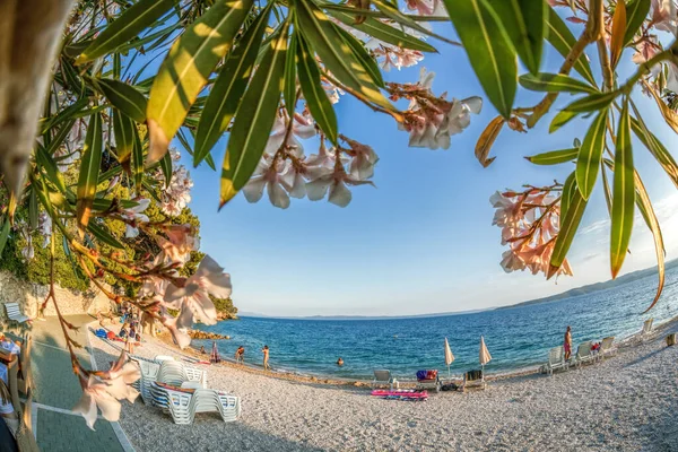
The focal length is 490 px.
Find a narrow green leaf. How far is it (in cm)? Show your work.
Position in the image: (253, 120)
Opposite edges: (222, 206), (287, 25)
Size in pixels = √((287 − 222)² + (206 − 25)²) = 192 px
Actual size ≈ 14.0 cm
Distance = focal length × actual size / size in pixels = 490 × 14.0 / 192 = 35.7 cm
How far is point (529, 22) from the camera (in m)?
0.277
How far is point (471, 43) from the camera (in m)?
0.278
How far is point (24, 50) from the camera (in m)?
0.143
